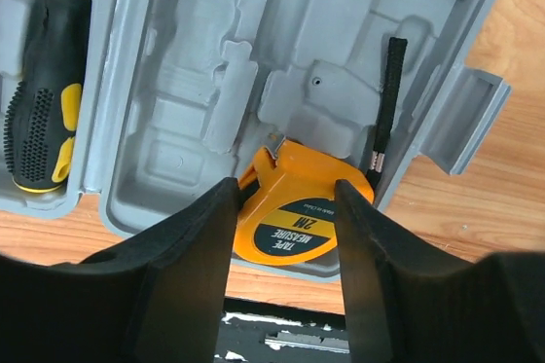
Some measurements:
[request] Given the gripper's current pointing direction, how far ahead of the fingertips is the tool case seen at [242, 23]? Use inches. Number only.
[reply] 1.8
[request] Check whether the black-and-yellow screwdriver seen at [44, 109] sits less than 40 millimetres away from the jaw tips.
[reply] No
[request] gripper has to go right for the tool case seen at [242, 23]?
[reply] No
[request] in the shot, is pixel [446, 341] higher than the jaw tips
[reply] No
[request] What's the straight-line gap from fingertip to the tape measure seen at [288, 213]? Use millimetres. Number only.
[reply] 11
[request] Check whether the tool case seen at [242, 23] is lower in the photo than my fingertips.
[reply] No
